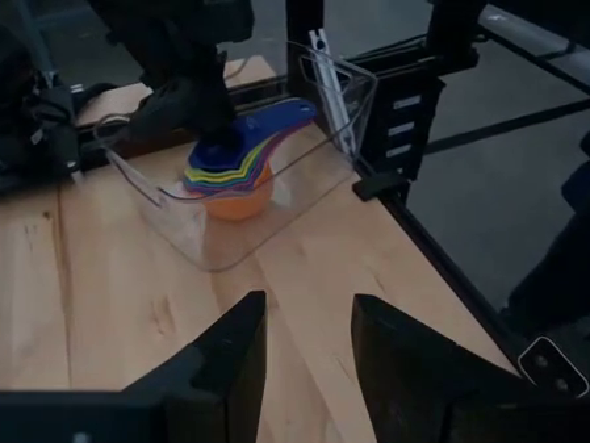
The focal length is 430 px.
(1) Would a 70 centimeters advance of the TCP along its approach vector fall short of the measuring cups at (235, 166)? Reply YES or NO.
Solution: NO
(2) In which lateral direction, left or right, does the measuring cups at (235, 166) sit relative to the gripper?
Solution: left
